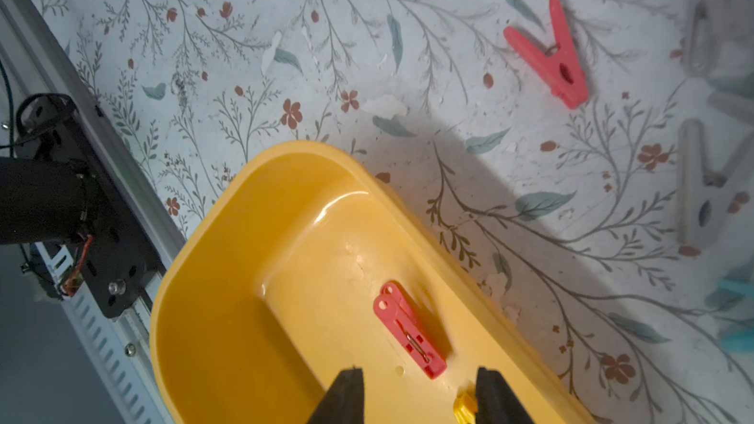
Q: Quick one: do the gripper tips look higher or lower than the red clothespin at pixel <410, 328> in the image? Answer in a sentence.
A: The gripper tips are lower in the image.
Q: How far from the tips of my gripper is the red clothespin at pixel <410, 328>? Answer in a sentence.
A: Right now, the red clothespin at pixel <410, 328> is 9.4 cm from the gripper tips.
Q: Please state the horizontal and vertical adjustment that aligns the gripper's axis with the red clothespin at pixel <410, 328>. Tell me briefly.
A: You'd move 0.6 cm to the left and 5.4 cm down.
